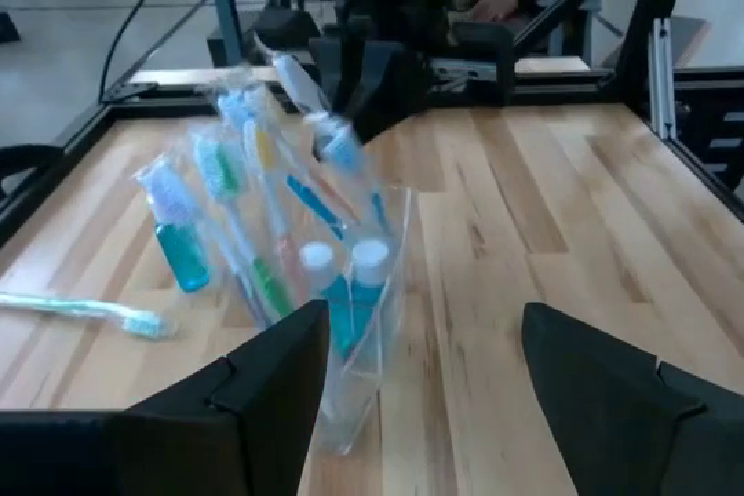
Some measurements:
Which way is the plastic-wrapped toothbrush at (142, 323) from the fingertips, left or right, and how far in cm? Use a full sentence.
Seen from the wrist camera, the plastic-wrapped toothbrush at (142, 323) is offset from the fingertips by 20.1 cm left.

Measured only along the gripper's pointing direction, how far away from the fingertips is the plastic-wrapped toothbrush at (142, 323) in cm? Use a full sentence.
Looking down the gripper's axis, the fingertips are behind the plastic-wrapped toothbrush at (142, 323) by 20.7 cm.

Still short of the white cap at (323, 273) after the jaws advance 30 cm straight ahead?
No

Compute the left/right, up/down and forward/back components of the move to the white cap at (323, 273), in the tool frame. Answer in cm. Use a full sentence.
Using the gripper's own axes, the move from the fingertips to the white cap at (323, 273) is 5.0 cm left, 5.0 cm down and 15.4 cm forward.

